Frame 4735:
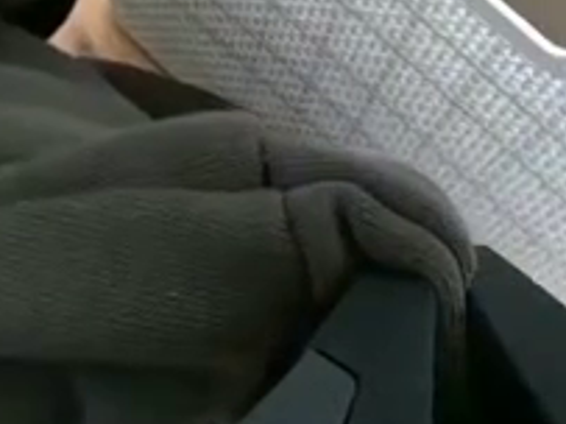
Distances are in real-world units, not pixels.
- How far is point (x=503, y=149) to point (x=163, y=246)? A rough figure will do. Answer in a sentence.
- The real-world distance between point (x=503, y=149) and point (x=163, y=246) is approximately 16 cm.
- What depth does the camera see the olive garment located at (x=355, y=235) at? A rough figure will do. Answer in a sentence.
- The olive garment located at (x=355, y=235) appears at a camera distance of 10 cm.
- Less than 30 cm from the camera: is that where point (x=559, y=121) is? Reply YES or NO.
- YES
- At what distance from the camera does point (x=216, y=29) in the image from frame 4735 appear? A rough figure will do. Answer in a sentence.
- Point (x=216, y=29) in the image from frame 4735 lies at roughly 33 cm from the camera.
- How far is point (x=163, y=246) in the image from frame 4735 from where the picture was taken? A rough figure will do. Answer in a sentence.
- Looking through the camera, point (x=163, y=246) in the image from frame 4735 is about 11 cm away.
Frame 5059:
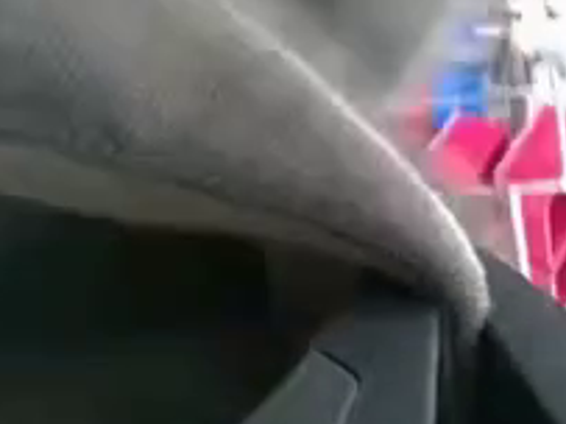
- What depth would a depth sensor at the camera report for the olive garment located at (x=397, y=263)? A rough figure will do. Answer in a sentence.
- Relative to the camera, the olive garment located at (x=397, y=263) sits at a depth of 10 cm.
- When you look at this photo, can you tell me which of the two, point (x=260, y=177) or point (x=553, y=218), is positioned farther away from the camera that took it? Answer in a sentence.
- Between point (x=260, y=177) and point (x=553, y=218), the object deeper in the scene is point (x=553, y=218).
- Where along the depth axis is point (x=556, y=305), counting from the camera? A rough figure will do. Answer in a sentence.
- The estimated depth of point (x=556, y=305) from the camera is 9 cm.
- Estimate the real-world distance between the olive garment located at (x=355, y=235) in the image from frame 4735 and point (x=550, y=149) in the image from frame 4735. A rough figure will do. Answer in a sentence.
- In the real scene, the olive garment located at (x=355, y=235) in the image from frame 4735 and point (x=550, y=149) in the image from frame 4735 are separated by 15 cm, point to point.
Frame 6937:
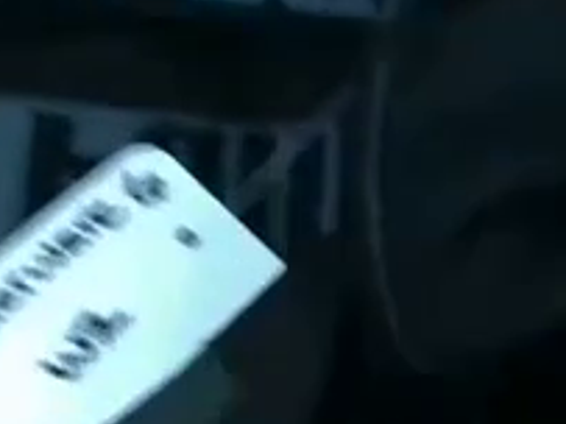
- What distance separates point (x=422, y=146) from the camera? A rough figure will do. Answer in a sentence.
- The camera is separated from point (x=422, y=146) by 10 cm.
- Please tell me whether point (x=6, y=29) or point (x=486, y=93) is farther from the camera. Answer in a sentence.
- Comparing point (x=6, y=29) with point (x=486, y=93), the object at greater depth is point (x=6, y=29).
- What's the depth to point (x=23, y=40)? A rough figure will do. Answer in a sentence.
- Along the camera's viewing axis, point (x=23, y=40) is 16 cm out.
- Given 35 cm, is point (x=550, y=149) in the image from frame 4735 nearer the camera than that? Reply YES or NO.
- YES
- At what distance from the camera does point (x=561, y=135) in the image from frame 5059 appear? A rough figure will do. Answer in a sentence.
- Relative to the camera, point (x=561, y=135) in the image from frame 5059 sits at a depth of 317 cm.
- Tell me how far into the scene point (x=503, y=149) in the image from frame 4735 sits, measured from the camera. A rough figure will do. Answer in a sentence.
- The photo places point (x=503, y=149) in the image from frame 4735 at a depth of 25 cm.
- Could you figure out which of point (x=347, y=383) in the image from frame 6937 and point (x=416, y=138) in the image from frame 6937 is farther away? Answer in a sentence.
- Measured from the camera, the farther of point (x=347, y=383) in the image from frame 6937 and point (x=416, y=138) in the image from frame 6937 is point (x=416, y=138) in the image from frame 6937.
